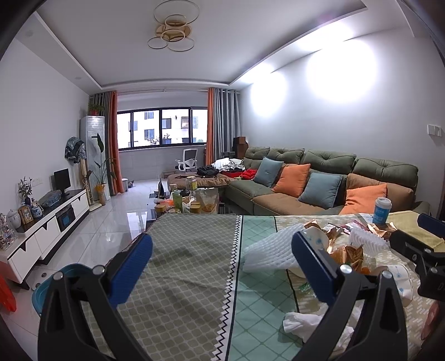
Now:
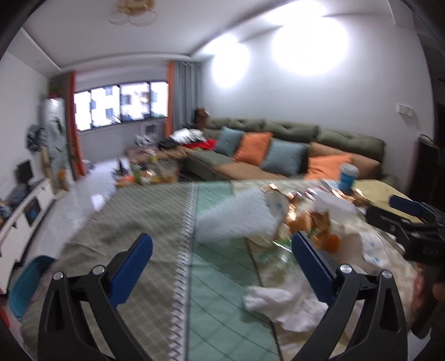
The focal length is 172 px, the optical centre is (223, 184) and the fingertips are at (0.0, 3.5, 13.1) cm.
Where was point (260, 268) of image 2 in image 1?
[298, 297]
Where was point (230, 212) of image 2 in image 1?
[274, 245]
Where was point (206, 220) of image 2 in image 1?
[252, 252]
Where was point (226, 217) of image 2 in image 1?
[270, 250]
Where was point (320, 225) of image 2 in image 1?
[354, 258]
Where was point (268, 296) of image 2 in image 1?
[304, 320]
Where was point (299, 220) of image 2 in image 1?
[335, 254]
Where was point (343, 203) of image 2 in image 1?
[376, 238]
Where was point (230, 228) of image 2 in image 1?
[274, 260]
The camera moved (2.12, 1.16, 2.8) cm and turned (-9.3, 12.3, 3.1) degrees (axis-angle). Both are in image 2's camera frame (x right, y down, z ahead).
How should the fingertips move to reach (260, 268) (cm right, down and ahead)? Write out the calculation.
In image 1: (298, 297)
Lens distortion: too large to triangulate
Estimated depth ≈ 19.5 cm
Right of the camera ≈ 4.6 cm
Down from the camera ≈ 10.6 cm
From the fingertips = (right, down, depth) - fingertips = (4.6, 10.6, 19.5) - (0.0, 3.5, 13.1) = (4.6, 7.1, 6.4) cm
Is that point where the fingertips would close? no
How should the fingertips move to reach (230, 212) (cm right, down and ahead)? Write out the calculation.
In image 1: (274, 245)
Lens distortion: small
Without the rotation = (274, 245) rotated by (9.3, -12.3, -3.1) degrees = (237, 212)
Parallax in x = 237 - 230 = 7 px, too small to triangulate
Estimated depth ≈ 24.4 cm
Right of the camera = (x - centre x) × depth / focal length = (230 - 223) × 24.4 / 172 = 1.0 cm
Down from the camera = (y - centre y) × depth / focal length = (212 - 184) × 24.4 / 172 = 4.0 cm
From the fingertips = (right, down, depth) - fingertips = (1.0, 4.0, 24.4) - (0.0, 3.5, 13.1) = (1.0, 0.5, 11.3) cm
Is that point where the fingertips would close? no
